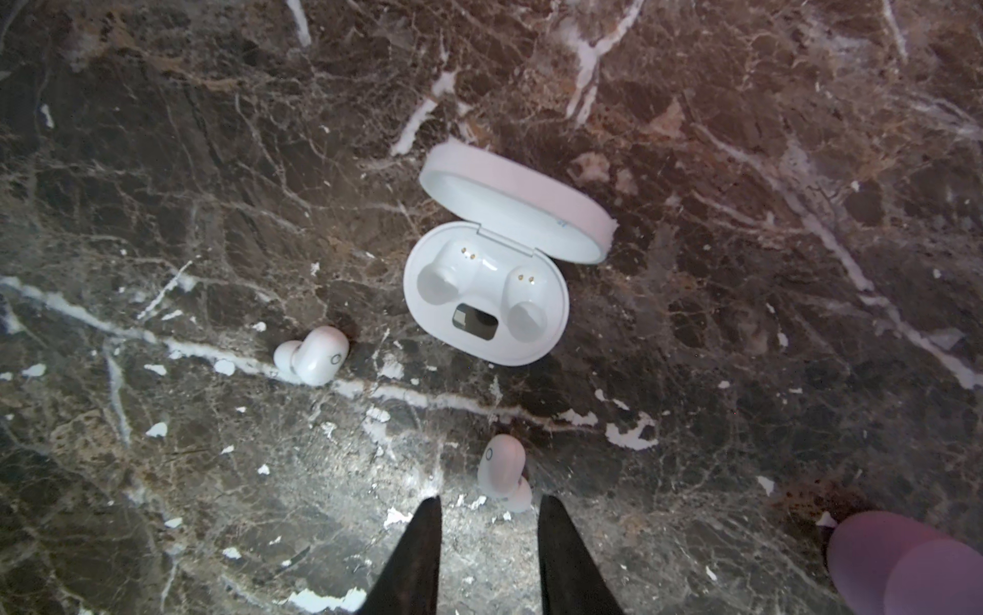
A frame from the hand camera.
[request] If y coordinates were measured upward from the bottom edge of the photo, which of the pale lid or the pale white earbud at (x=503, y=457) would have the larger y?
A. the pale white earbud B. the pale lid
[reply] B. the pale lid
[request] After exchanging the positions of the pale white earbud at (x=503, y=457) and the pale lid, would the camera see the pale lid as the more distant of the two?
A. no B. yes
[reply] B. yes
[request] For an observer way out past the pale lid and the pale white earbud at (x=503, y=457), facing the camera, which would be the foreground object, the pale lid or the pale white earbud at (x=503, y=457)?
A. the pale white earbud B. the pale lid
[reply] A. the pale white earbud
